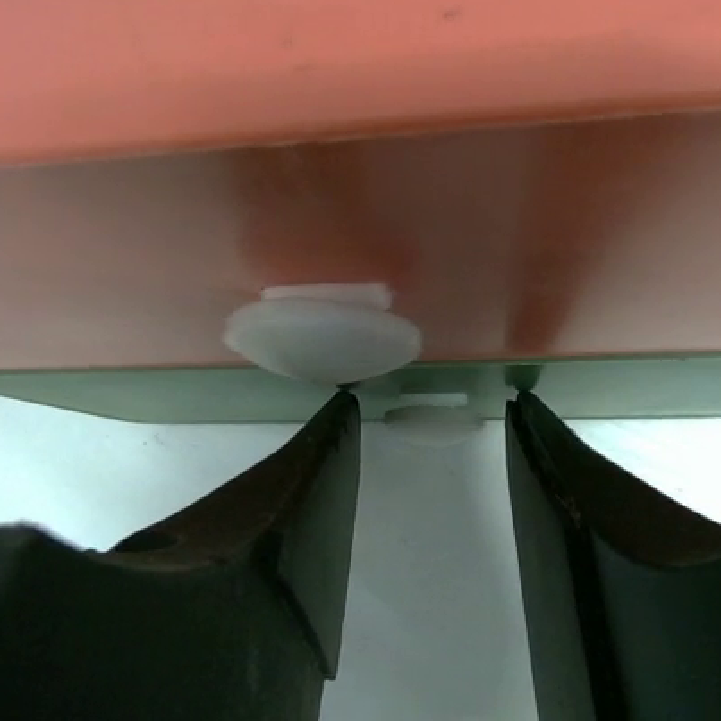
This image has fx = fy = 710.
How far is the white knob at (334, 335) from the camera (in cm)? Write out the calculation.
Real size ≈ 2.3 cm
Edge pixels: (224, 335), (421, 335)
Size in the image = 421 − 224 = 197 px
Depth = focal length × real size ÷ size in the image = 710 × 2.3 ÷ 197 = 8.3 cm
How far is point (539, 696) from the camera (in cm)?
10.3
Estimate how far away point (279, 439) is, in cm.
19.1
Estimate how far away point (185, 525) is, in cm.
8.0
